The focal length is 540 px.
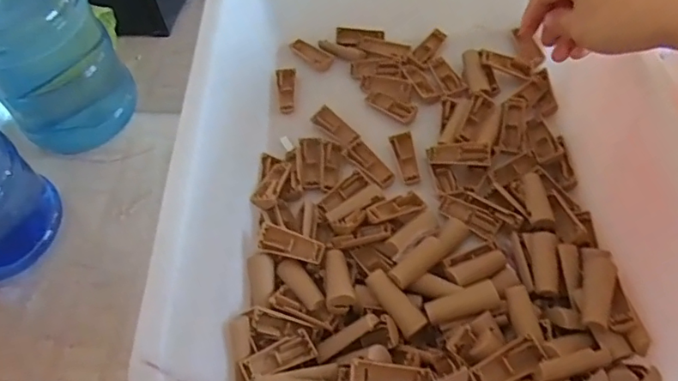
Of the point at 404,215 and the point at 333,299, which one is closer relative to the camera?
the point at 333,299

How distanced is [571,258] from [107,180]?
962mm

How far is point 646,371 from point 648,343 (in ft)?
0.060

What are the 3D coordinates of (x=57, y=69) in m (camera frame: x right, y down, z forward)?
(-0.528, -0.227, 1.018)

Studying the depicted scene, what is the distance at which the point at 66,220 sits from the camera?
1060mm

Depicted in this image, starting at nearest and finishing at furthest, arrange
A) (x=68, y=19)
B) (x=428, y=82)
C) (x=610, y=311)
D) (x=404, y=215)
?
(x=610, y=311) → (x=404, y=215) → (x=428, y=82) → (x=68, y=19)

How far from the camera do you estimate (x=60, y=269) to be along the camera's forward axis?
1.014 meters

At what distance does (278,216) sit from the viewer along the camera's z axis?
436 mm

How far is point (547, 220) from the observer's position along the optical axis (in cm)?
41.1

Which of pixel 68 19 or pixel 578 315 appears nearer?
pixel 578 315

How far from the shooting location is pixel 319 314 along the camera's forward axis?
15.10 inches

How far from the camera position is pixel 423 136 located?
489 mm

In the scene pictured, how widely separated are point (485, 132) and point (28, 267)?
91.9cm

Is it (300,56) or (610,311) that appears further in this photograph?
(300,56)

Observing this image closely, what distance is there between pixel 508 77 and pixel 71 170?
918mm

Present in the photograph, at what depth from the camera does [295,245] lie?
0.410 meters

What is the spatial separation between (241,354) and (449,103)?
0.278 meters

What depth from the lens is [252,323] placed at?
374 millimetres

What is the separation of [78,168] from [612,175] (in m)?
1.015

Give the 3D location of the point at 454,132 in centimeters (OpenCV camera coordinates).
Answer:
(9.9, -5.0, 46.5)

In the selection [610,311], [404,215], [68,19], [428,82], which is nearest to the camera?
[610,311]

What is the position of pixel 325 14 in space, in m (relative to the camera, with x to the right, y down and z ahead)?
(-0.013, -0.173, 0.532)

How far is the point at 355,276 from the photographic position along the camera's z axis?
408 millimetres
